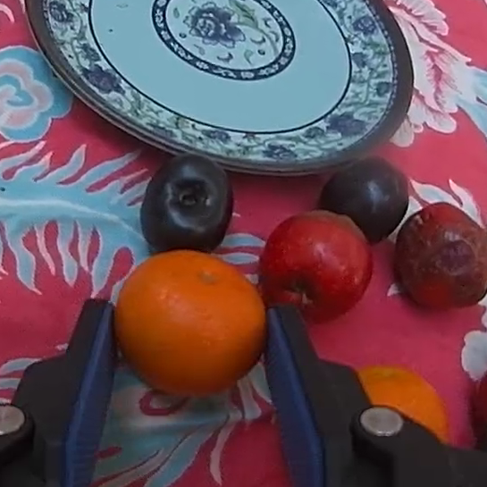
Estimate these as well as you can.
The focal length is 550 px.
Does the orange located at (x=190, y=321) span less than 6.3 cm in width?
Answer:
yep
Toward the red fruit located at (x=314, y=264): does the blue-patterned plate located at (x=280, y=66) go closer to the camera or farther from the camera?
Answer:
closer
The orange located at (x=190, y=321): which way does the red fruit located at (x=314, y=264) have to move to get there, right or left?
Answer:
left
Relative to the blue-patterned plate located at (x=280, y=66), tell me if the orange located at (x=190, y=321) is right or left in the image.
Answer:
left
To reach the red fruit located at (x=314, y=264), which vertical direction in the picture must the blue-patterned plate located at (x=280, y=66) travel?
Answer:
down
I need the image direction: is the blue-patterned plate located at (x=280, y=66) up or down from the orange located at (x=190, y=321) in this shot?
Answer:
up
Okay, so there's the blue-patterned plate located at (x=280, y=66). Is the orange located at (x=190, y=321) closer to the camera than that, or farther?
Answer:
closer
